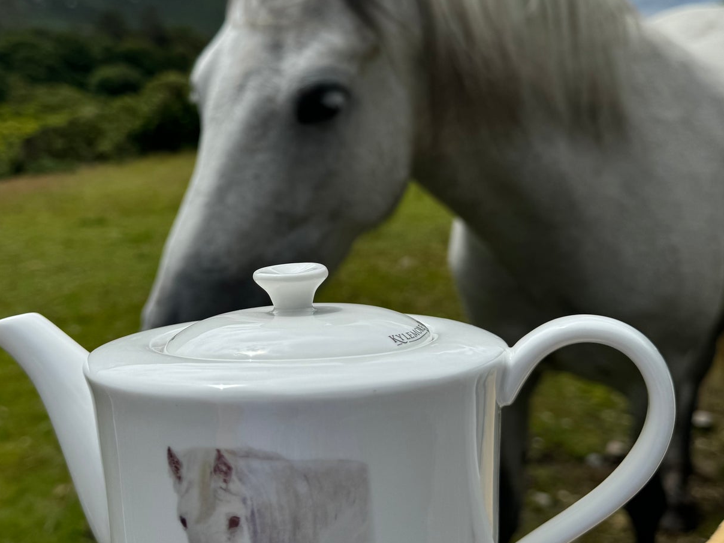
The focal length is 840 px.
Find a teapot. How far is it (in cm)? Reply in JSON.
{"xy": [307, 488], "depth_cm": 25.2}
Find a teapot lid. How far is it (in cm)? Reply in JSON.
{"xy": [298, 325], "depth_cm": 28.3}
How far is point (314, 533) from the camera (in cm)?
25.4
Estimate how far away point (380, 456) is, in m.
0.254
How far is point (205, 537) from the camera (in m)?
0.259
